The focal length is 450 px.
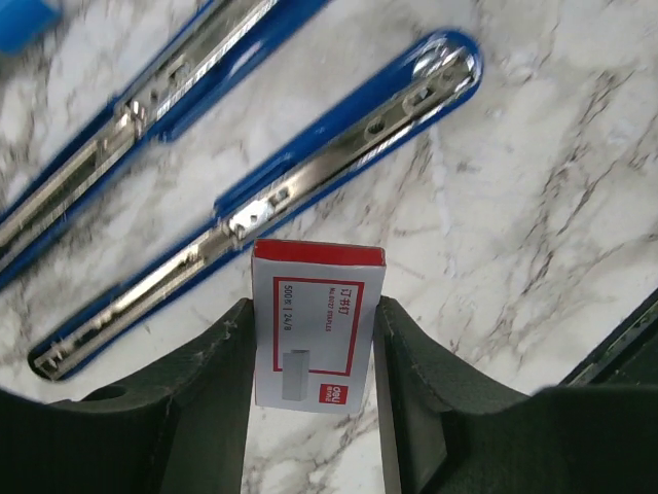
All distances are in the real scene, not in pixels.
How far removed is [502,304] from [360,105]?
5.70 inches

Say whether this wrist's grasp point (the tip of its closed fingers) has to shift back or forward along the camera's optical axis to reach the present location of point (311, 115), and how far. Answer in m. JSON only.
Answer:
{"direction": "forward", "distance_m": 0.076}

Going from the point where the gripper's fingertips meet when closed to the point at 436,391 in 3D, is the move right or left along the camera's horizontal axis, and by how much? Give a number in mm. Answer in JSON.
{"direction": "right", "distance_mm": 21}

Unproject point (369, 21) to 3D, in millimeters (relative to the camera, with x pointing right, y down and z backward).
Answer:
(19, -106, -209)

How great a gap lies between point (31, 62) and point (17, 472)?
235mm

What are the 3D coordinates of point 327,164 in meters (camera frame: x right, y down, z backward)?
(-0.001, -0.038, -0.208)

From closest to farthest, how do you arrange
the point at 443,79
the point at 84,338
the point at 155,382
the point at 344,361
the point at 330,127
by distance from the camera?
the point at 155,382
the point at 344,361
the point at 443,79
the point at 330,127
the point at 84,338

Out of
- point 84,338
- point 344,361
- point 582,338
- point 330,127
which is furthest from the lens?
point 582,338

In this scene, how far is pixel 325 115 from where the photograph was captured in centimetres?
22.2

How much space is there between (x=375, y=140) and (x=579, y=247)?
141mm

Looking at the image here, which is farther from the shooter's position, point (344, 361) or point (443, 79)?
point (443, 79)

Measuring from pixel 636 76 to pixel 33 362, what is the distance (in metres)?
0.353

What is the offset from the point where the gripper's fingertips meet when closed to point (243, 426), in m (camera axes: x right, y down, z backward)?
(-0.021, 0.030, 0.025)

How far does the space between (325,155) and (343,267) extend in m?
0.093

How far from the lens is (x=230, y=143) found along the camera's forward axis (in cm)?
23.0

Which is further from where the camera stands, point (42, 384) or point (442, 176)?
point (42, 384)

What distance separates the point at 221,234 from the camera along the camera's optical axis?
221 millimetres

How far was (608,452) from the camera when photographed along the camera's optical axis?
0.102 feet

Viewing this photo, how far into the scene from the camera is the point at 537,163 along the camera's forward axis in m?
0.233

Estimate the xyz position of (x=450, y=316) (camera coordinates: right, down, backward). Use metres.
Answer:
(0.074, 0.042, -0.268)

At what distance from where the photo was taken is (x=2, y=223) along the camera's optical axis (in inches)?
8.66

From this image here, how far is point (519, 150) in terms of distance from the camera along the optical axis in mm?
231

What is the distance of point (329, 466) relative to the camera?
313 mm

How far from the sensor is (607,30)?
0.210 metres

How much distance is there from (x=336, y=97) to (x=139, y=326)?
0.176m

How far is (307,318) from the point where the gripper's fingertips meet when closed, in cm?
1.1

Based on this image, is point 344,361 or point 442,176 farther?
point 442,176
